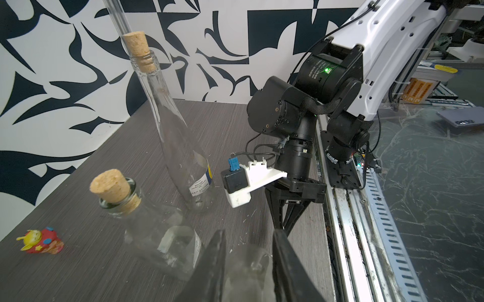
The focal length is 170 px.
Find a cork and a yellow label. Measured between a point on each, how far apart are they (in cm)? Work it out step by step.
Cork: pixel (110, 186), depth ≈ 13.5 cm
Yellow label: pixel (441, 67), depth ≈ 57.1 cm
Gap across the image ≈ 81.6 cm
Depth gap = 57.1 − 13.5 = 43.6 cm
Total distance = √(gap across the image² + depth gap²) = √(81.6² + 43.6²) = 92.5 cm
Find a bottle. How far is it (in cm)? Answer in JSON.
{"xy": [162, 239], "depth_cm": 18.7}
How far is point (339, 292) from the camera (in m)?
0.303
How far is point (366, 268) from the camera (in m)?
0.320
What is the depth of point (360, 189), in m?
0.411
